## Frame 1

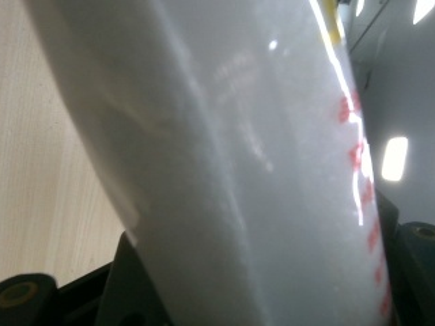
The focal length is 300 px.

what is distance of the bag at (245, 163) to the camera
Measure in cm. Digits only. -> 5.6
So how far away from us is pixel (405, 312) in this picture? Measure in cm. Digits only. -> 6.2
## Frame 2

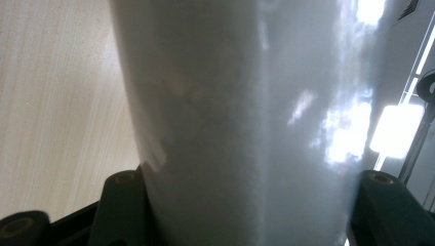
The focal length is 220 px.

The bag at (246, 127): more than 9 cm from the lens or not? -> No
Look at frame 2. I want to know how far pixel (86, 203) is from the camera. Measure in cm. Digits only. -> 26.9
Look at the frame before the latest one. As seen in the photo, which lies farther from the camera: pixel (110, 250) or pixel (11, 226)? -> pixel (110, 250)
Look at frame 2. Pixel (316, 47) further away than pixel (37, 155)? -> No
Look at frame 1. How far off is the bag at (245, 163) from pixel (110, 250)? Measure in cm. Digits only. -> 34.4
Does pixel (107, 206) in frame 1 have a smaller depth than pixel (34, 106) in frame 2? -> No
